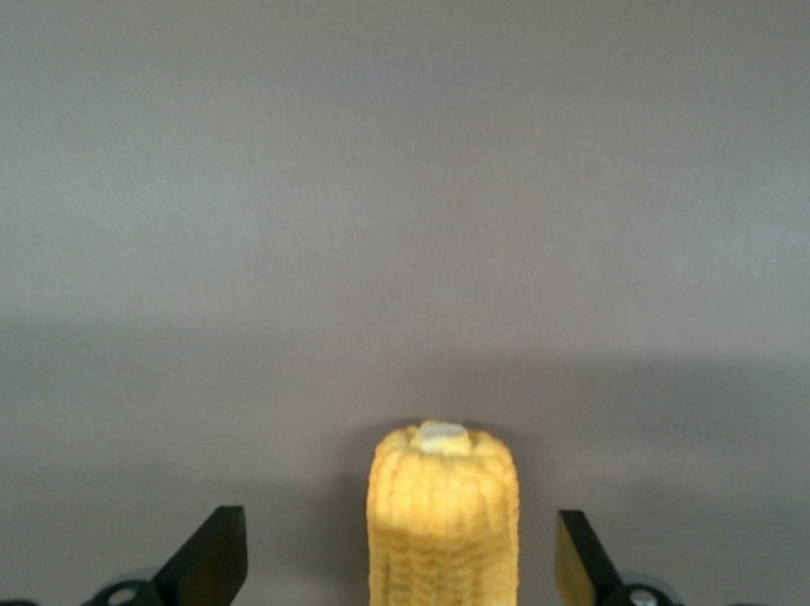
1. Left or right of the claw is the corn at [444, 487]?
right
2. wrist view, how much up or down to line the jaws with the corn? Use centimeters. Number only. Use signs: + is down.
-1
